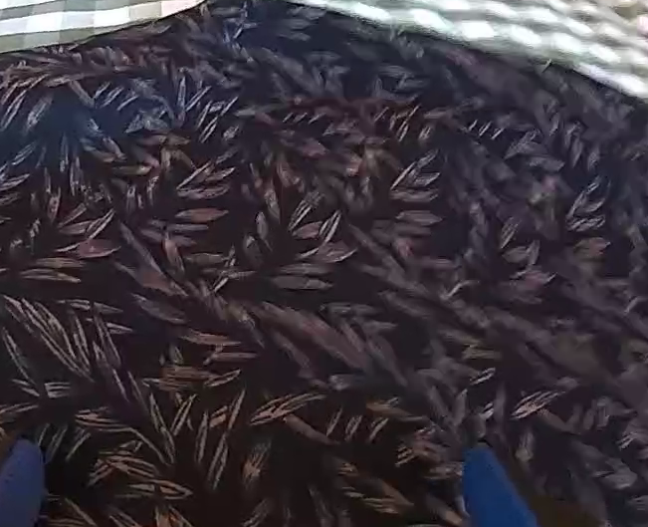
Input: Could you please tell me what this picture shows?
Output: The picture shows a close view of dark fabric with a leaf-like print, with pale checked and textured surfaces along the top edge and blue gripper tips at the bottom.
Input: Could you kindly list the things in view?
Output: Dark leaf-print fabric, a pale checked surface, a whitish textured surface, and two blue gripper tips.
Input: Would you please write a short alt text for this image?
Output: Blue-tipped gripper over dark leaf-patterned fabric.
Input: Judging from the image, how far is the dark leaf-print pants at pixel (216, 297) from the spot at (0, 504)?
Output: A string stretched from the dark leaf-print pants at pixel (216, 297) to the spot at (0, 504) would measure 8.0 cm.
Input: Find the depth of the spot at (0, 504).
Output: The z-distance from the camera to the spot at (0, 504) is 8.3 cm.
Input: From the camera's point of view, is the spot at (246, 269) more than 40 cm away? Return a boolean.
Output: False
